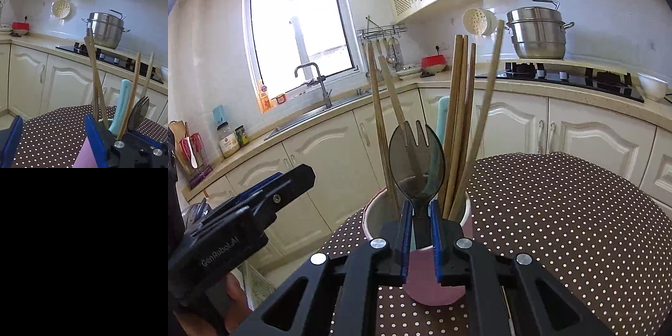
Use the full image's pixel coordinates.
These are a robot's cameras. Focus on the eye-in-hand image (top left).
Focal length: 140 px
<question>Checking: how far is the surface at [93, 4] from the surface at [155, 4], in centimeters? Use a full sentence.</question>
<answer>The direct distance between the surface at [93, 4] and the surface at [155, 4] works out to 60.6 cm.</answer>
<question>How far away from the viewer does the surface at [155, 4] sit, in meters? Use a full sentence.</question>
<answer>From the lens, the surface at [155, 4] is about 0.984 m away.</answer>
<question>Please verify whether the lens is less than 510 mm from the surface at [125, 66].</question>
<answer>No</answer>
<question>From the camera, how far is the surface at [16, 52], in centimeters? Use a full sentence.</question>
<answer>The z-distance from the camera to the surface at [16, 52] is 94.8 cm.</answer>
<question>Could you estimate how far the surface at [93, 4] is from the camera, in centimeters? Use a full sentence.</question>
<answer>The surface at [93, 4] lies at roughly 116.8 cm from the camera.</answer>
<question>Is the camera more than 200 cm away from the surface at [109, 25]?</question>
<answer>No</answer>
